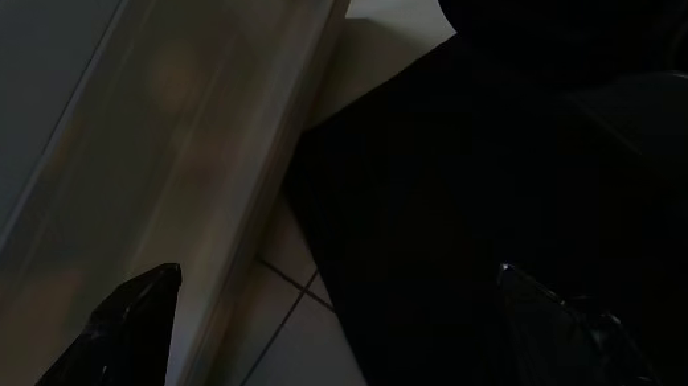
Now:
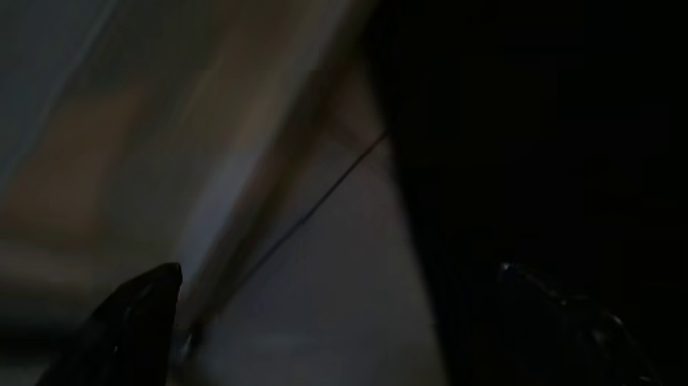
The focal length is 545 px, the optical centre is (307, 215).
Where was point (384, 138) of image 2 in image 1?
[317, 274]
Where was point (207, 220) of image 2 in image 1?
hidden
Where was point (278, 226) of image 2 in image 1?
[234, 374]
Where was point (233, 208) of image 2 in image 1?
[185, 366]
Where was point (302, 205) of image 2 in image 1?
[253, 350]
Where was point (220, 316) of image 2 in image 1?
out of view
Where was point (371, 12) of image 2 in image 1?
[288, 164]
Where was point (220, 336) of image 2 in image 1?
out of view
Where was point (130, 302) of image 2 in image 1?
on the gripper
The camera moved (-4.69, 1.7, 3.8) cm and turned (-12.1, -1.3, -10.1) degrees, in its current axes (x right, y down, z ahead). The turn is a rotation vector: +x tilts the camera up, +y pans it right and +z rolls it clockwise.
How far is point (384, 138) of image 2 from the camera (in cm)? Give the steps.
Same point in image 1: (317, 274)
Lens distortion: small
With the camera's turn undone = (317, 274) rotated by (12.1, 1.3, 10.1) degrees = (329, 161)
Shift in x = 329 - 384 = -55 px
Pixels from centre = 329 - 307 = 22 px
Depth = (focal length × move right - pixels from centre × move ahead) / shift = (545 × (-4.69) - 22 × 3.8) / (-55) = (-2556.05 - 83.6) / (-55) = -2639.65 / (-55) = 48.0 cm
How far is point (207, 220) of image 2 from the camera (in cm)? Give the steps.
Same point in image 1: hidden, so can't triangulate
Estimated depth ≈ 45.5 cm
